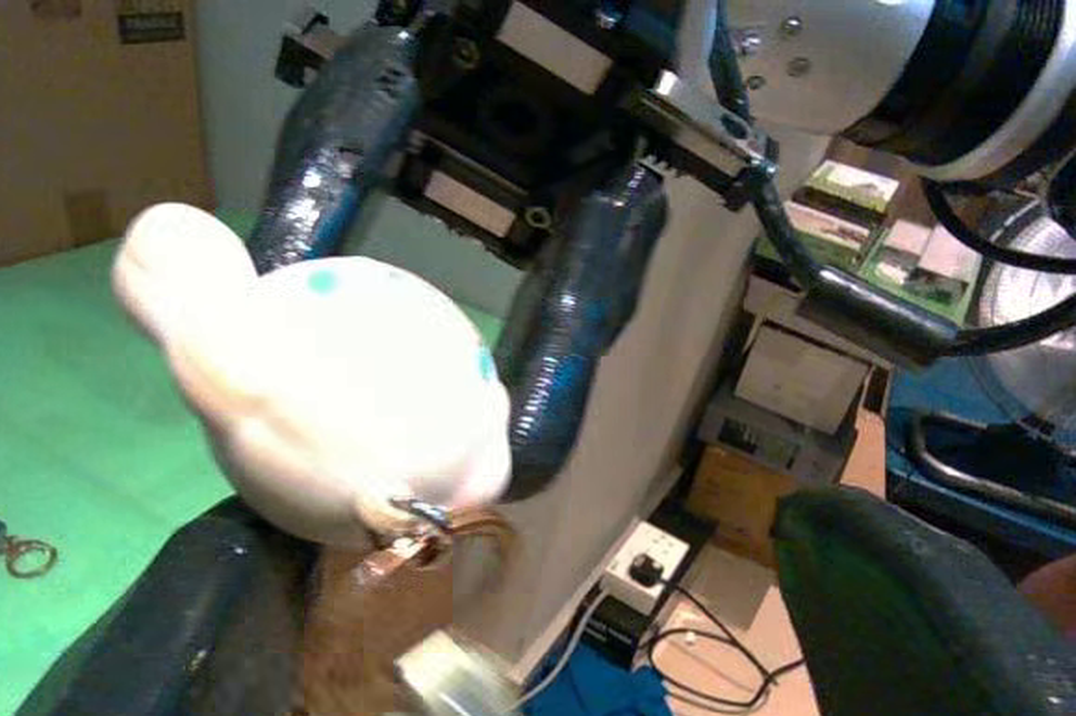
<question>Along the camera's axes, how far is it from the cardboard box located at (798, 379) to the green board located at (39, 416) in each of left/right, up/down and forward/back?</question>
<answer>left 78.4 cm, down 8.4 cm, back 63.9 cm</answer>
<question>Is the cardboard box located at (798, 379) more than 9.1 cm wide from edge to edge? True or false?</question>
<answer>true</answer>
